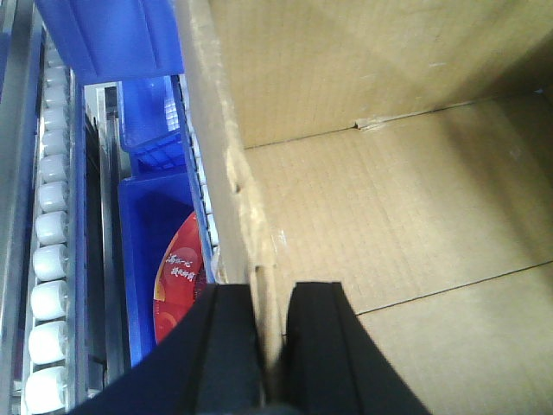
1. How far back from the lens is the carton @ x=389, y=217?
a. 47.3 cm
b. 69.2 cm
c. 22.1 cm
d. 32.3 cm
d.
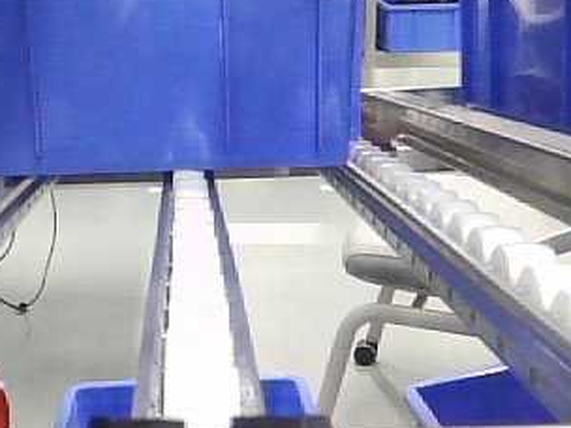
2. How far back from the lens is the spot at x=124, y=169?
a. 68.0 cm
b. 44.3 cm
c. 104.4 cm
a.
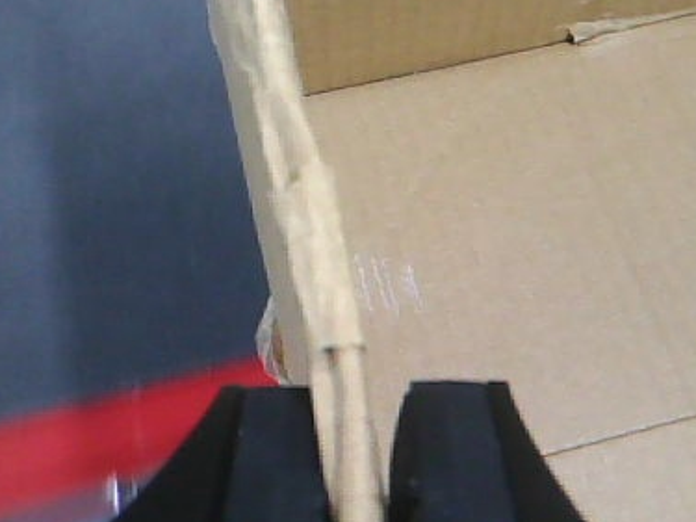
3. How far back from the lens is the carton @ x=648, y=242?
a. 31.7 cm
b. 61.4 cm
a.
